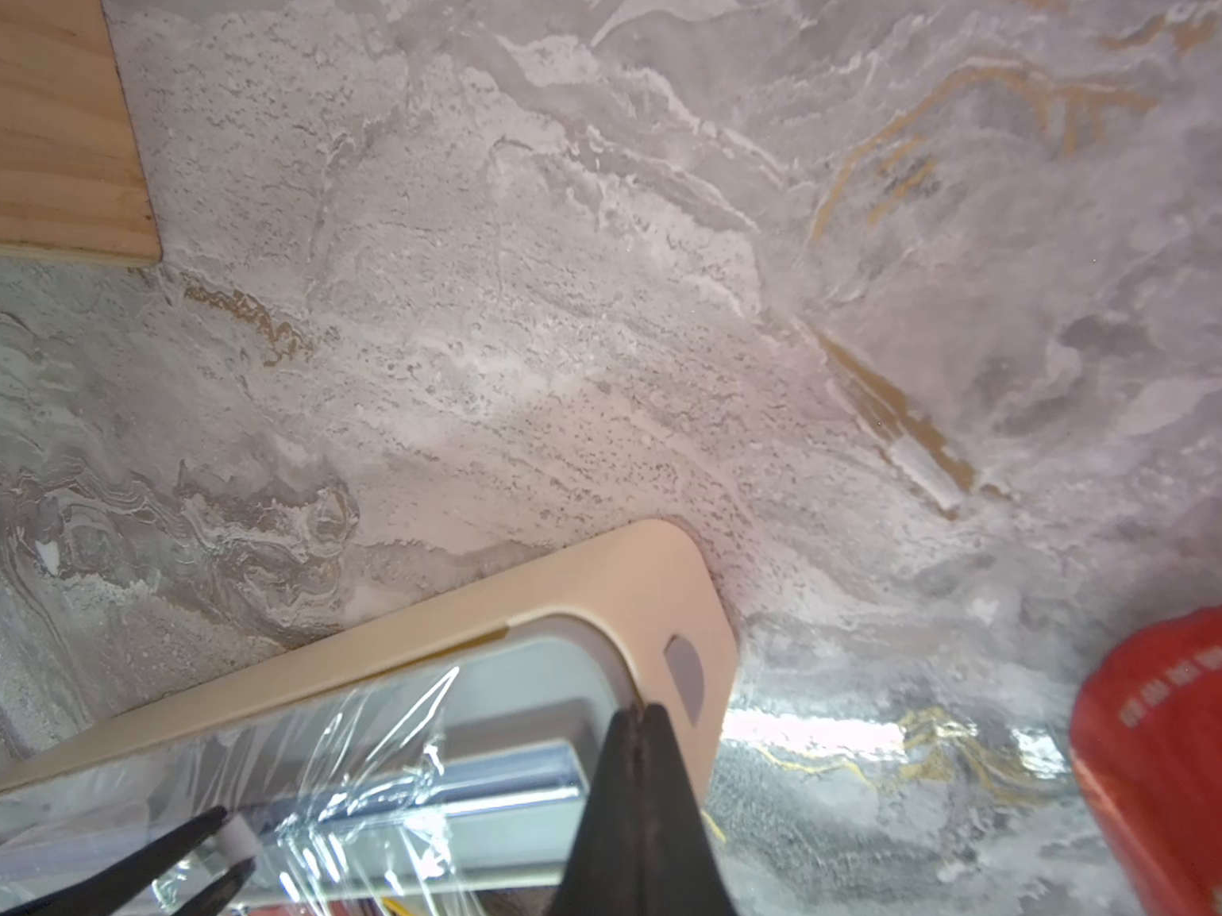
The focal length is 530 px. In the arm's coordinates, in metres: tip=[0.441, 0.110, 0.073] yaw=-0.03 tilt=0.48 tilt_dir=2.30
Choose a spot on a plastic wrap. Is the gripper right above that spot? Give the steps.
Plastic wrap: at (375, 792)
Going straight down, the gripper lands at: (677, 658)
Error right in the image ≈ -0.059 m
Error up in the image ≈ -0.026 m
Image right, in the arm's axes = (cos(yaw), sin(yaw)) = (cos(-0.03), sin(-0.03)) = (1.000, -0.030)
Image up, in the arm's axes = (-sin(yaw), cos(yaw)) = (0.030, 1.000)
Move = error right × image right + error up × image up = -0.059 × (1.000, -0.030) + (-0.026) × (0.030, 1.000) = (-0.060, -0.024) m
Goal = tip + move = (0.441, 0.110) + (-0.060, -0.024) = (0.381, 0.086) m
Length of the move = √((-0.060)² + (-0.024)²) = 0.065 m
Lined up (within 0.02 m)? 0.065 ≥ 0.02, so no
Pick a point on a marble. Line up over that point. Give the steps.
Marble: at (888, 273)
Going straight down, the gripper lands at: (677, 658)
Error right in the image ≈ 0.042 m
Error up in the image ≈ 0.082 m
Image right, in the arm's axes = (cos(yaw), sin(yaw)) = (cos(-0.03), sin(-0.03)) = (1.000, -0.030)
Image up, in the arm's axes = (-sin(yaw), cos(yaw)) = (0.030, 1.000)
Move = error right × image right + error up × image up = 0.042 × (1.000, -0.030) + 0.082 × (0.030, 1.000) = (0.044, 0.081) m
Goal = tip + move = (0.441, 0.110) + (0.044, 0.081) = (0.485, 0.191) m
Length of the move = √(0.044² + 0.081²) = 0.092 m
Already lined up (within 0.02 m)? 0.092 ≥ 0.02, so no
